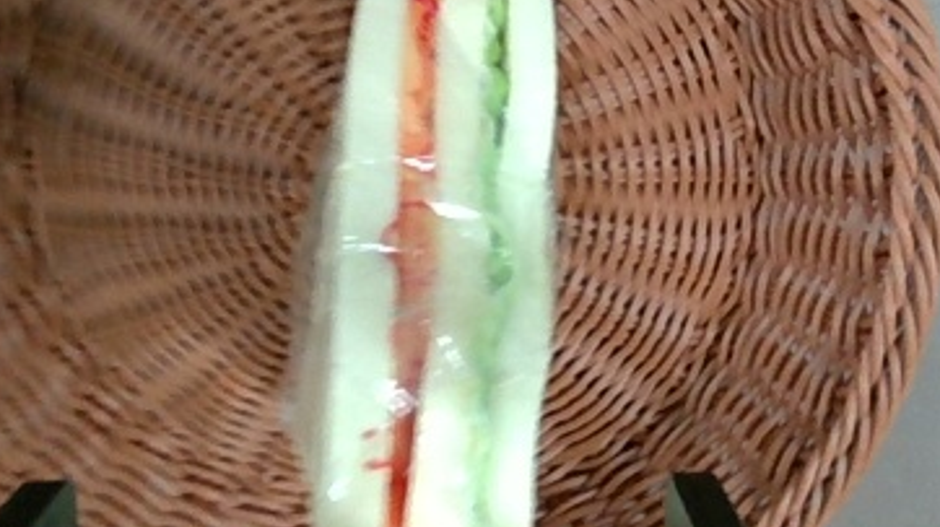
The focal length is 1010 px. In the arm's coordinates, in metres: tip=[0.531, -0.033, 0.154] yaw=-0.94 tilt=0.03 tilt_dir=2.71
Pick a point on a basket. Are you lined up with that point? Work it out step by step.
Basket: at (61, 123)
Where the gripper would land: (451, 383)
Error right in the picture: about -0.120 m
Error up in the picture: about 0.041 m
Picture right, in the arm's axes = (cos(yaw), sin(yaw)) = (cos(-0.94), sin(-0.94)) = (0.590, -0.808)
Picture up, in the arm's axes = (-sin(yaw), cos(yaw)) = (0.808, 0.590)
Move = error right * picture right + error up * picture up = -0.120 * (0.590, -0.808) + 0.041 * (0.808, 0.590) = (-0.038, 0.121) m
Target = tip + move = (0.531, -0.033) + (-0.038, 0.121) = (0.493, 0.088) m
Length of the move = sqrt((-0.038)^2 + 0.121^2) = 0.127 m
Lined up (within 0.02 m)? 0.127 >= 0.02, so no
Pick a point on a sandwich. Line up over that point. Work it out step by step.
Sandwich: at (424, 281)
Where the gripper would land: (451, 383)
Error right in the picture: about -0.006 m
Error up in the picture: about 0.019 m
Picture right, in the arm's axes = (cos(yaw), sin(yaw)) = (cos(-0.94), sin(-0.94)) = (0.590, -0.808)
Picture up, in the arm's axes = (-sin(yaw), cos(yaw)) = (0.808, 0.590)
Move = error right * picture right + error up * picture up = -0.006 * (0.590, -0.808) + 0.019 * (0.808, 0.590) = (0.012, 0.016) m
Target = tip + move = (0.531, -0.033) + (0.012, 0.016) = (0.543, -0.017) m
Length of the move = sqrt(0.012^2 + 0.016^2) = 0.02000 m
Lined up before moving (within 0.02 m)? 0.02000 >= 0.02, so no
